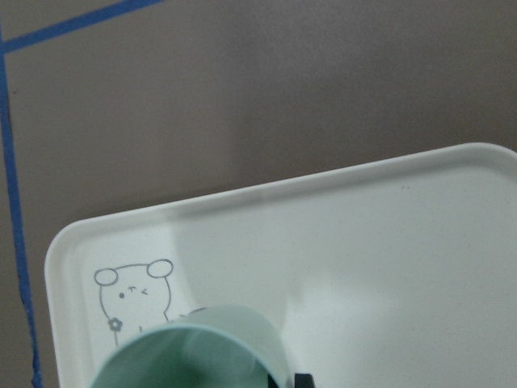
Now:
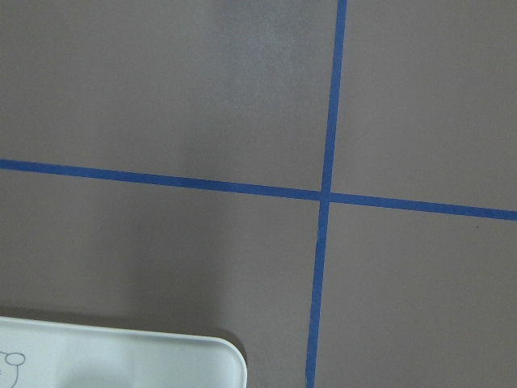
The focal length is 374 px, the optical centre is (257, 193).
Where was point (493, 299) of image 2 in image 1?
out of view
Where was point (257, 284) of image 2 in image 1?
[500, 46]
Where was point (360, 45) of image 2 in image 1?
out of view
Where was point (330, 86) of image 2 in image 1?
out of view
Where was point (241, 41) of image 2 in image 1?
out of view
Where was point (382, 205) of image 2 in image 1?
out of view
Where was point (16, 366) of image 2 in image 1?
[165, 280]
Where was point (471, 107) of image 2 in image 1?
out of view
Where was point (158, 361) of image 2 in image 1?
[369, 217]
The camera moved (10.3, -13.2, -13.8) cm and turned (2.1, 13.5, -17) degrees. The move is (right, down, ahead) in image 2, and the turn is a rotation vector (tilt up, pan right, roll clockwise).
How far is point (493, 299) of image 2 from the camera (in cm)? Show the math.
Match in image 1: out of view, so can't triangulate
Depth by eye: about 38.5 cm
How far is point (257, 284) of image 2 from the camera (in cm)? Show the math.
Match in image 1: (500, 46)
Lens distortion: small
Without the rotation = (500, 46) rotated by (-2.1, -13.5, 17) degrees = (414, 133)
Parallax in x = 414 - 257 = 157 px
Pixels from centre = 414 - 257 = 157 px
Depth = (focal length * move right - pixels from centre * move ahead) / parallax = (374 * 10.3 - 157 * (-13.8)) / 157 = (3852.2 - (-2166.6)) / 157 = 6018.8 / 157 = 38.3 cm
